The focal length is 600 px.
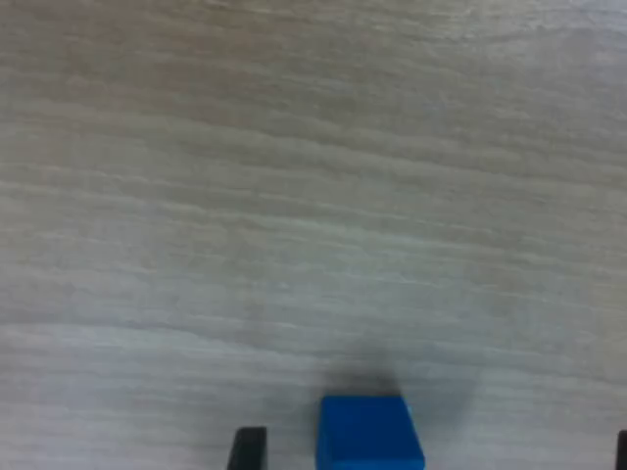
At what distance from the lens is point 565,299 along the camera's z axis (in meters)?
0.173

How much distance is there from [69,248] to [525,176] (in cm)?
11.9

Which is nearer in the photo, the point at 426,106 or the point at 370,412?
the point at 426,106

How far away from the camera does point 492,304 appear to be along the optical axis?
0.172 m

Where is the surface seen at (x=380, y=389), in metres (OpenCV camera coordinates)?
(0.020, 0.046, 0.181)

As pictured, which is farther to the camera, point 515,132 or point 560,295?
point 560,295

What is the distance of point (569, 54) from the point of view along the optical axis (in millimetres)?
144

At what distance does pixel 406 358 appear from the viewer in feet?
0.581

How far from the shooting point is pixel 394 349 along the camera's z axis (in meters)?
0.175

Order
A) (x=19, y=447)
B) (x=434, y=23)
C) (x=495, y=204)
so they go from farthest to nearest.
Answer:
(x=19, y=447) > (x=495, y=204) > (x=434, y=23)

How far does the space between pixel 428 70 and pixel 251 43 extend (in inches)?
1.66

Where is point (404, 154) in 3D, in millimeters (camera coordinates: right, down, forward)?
(23, -21, 151)

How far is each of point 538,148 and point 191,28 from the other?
0.294 ft

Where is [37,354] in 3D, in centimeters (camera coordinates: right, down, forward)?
(-7.6, 3.2, 16.6)

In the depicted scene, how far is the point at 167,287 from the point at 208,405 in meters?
0.041

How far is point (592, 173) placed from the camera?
0.157 m

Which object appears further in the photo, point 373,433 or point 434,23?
point 373,433

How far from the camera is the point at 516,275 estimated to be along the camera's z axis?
168 mm

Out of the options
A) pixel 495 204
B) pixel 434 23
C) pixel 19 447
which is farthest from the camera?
pixel 19 447

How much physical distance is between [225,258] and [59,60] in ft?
0.200

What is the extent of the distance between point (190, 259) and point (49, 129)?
46 mm

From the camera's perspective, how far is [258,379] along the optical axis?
176 mm

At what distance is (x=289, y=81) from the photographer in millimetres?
141
